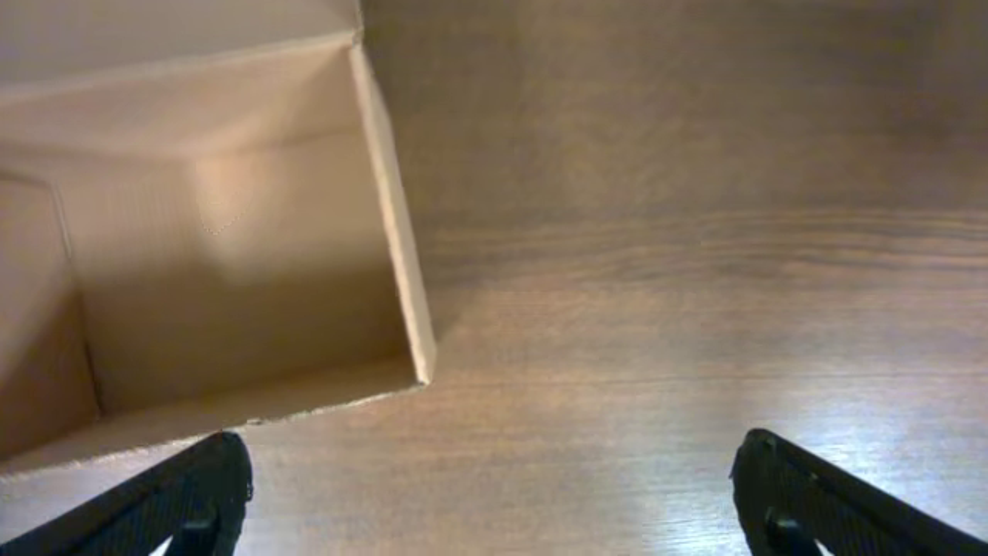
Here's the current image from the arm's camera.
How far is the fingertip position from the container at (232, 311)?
~23.8 centimetres
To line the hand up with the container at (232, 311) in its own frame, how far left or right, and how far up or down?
14.8 centimetres left, then 6.8 centimetres down
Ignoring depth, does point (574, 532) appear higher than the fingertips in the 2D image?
no
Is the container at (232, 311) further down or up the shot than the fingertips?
up
